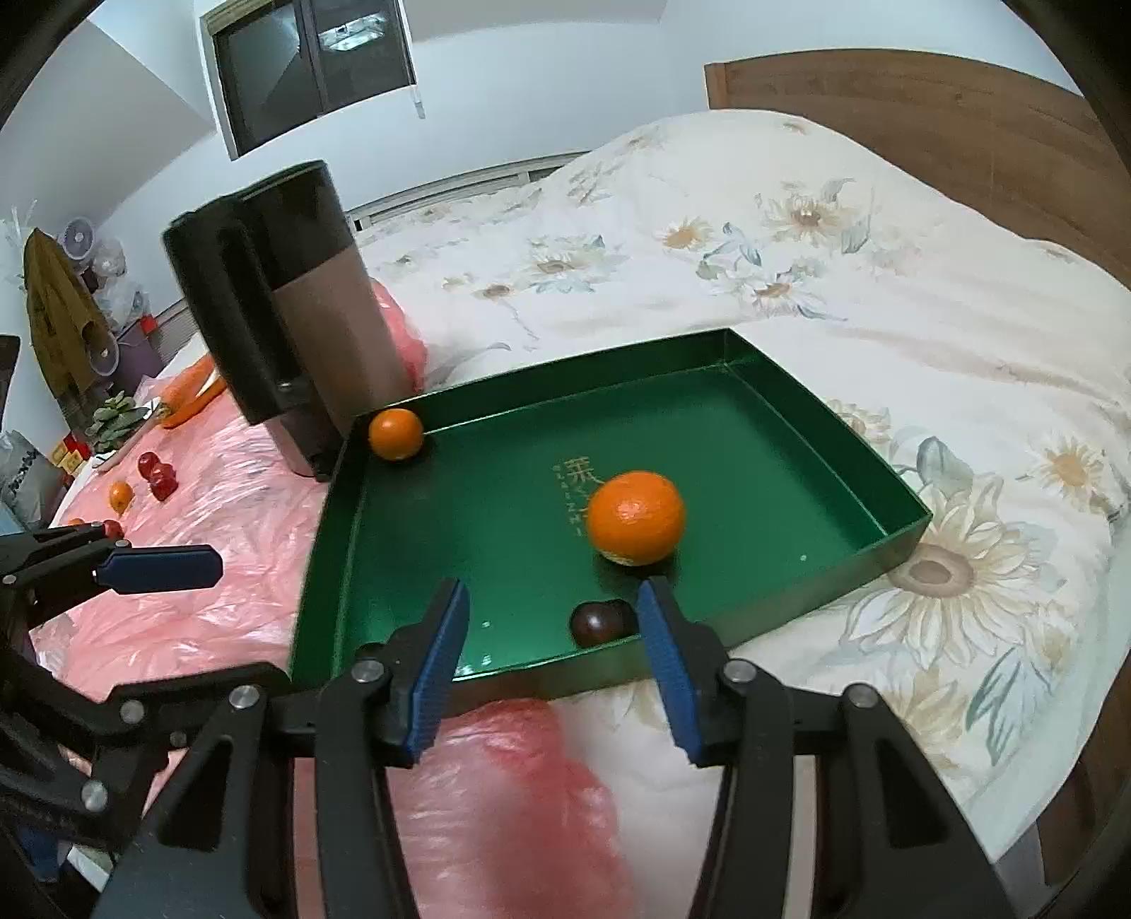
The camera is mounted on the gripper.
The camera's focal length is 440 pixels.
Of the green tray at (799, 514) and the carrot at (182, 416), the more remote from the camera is the carrot.
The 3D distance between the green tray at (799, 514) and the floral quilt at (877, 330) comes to 25.7 centimeters.
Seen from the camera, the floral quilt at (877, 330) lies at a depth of 30.9 centimeters.
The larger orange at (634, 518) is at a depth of 18.0 centimeters.
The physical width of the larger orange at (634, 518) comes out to 4.3 centimeters.
